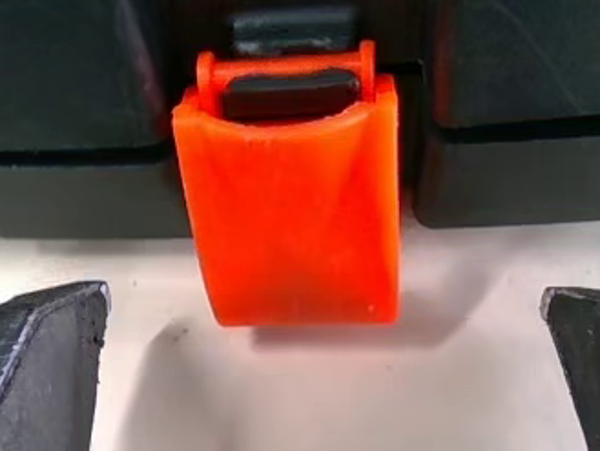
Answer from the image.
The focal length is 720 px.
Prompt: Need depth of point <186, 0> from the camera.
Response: Approximately 8.6 centimetres.

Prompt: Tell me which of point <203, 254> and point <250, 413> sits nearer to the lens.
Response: That's point <203, 254>.

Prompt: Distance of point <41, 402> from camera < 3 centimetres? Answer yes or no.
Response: no

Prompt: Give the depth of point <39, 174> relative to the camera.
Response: I'd say 10.2 centimetres.

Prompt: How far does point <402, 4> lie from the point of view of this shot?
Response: It's roughly 8.6 centimetres from the lens.

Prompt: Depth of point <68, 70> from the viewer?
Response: Looks like 8.5 centimetres.

